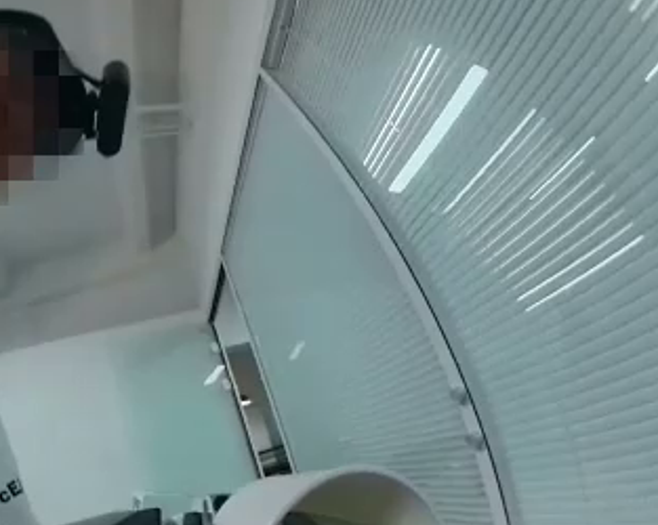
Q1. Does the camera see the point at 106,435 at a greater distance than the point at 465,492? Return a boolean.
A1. true

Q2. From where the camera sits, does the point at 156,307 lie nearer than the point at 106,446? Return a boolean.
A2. false

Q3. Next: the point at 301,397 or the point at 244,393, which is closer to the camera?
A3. point at 301,397

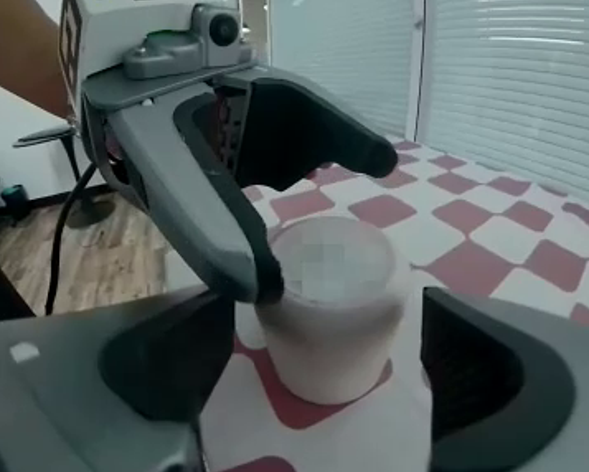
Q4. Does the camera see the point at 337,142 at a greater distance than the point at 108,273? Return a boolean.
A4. false

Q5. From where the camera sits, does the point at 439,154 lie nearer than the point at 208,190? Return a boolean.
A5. false

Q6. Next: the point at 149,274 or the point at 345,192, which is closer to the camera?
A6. point at 345,192

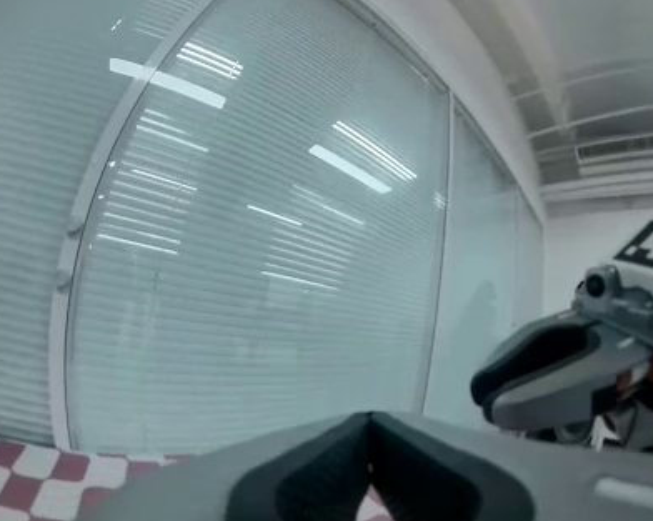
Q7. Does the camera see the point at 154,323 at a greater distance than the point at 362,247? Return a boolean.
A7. false

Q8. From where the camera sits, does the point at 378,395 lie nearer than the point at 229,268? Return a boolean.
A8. false

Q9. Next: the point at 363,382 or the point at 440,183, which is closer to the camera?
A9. point at 363,382

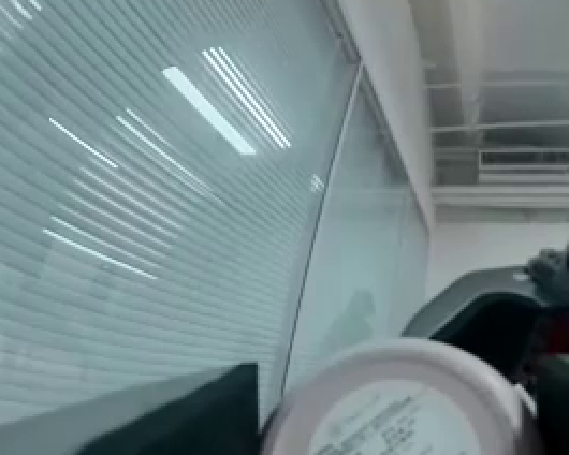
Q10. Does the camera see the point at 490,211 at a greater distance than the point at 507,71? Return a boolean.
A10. true

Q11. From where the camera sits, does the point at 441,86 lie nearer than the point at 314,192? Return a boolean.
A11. false

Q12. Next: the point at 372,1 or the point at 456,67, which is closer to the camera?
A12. point at 372,1

